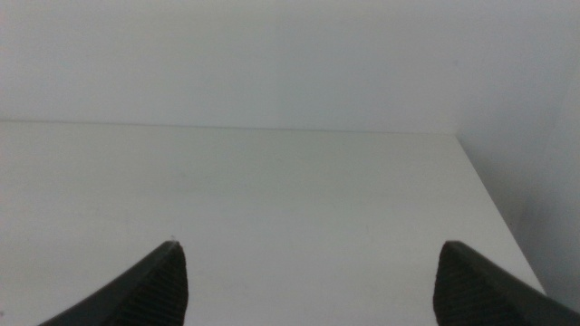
Under 0.23 metres from the camera, pixel column 455, row 53? No.
Under 0.69 metres from the camera, pixel column 352, row 271? Yes.
Under 1 metre from the camera, pixel column 567, row 177? Yes.
Under 0.05 metres from the camera, pixel column 172, row 309? No.
